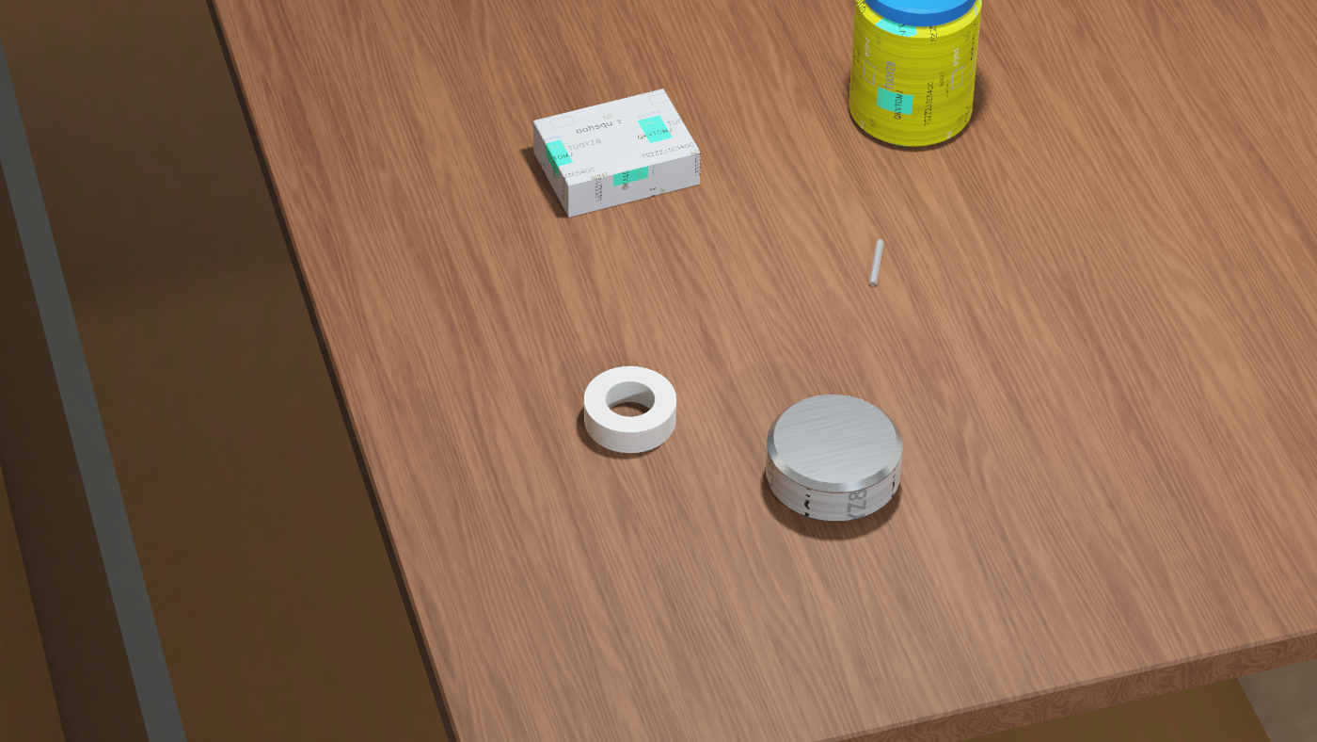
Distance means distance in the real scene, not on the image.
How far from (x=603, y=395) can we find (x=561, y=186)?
0.664 feet

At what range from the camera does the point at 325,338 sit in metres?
2.449

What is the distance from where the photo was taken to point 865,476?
2.316 m

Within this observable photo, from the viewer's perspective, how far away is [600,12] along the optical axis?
2.685 meters

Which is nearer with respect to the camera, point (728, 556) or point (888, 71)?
point (728, 556)

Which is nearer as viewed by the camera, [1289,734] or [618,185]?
[618,185]

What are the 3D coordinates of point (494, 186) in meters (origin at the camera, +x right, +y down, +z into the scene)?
(-0.112, -0.126, 2.553)

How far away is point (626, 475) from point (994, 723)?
29.0 centimetres

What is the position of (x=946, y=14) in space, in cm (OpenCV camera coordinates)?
(19.3, -23.9, 250.4)

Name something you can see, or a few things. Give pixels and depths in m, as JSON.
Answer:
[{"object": "box", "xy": [616, 153], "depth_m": 2.533}]

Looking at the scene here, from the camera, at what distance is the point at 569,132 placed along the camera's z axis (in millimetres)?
2548

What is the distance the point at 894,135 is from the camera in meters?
2.573

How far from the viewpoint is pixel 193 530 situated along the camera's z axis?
138.97 inches

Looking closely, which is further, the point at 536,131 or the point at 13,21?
the point at 13,21

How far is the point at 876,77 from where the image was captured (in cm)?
254.7

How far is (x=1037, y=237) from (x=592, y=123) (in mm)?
313

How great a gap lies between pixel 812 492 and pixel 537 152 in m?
0.381

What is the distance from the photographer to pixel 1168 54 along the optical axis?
265.9 centimetres
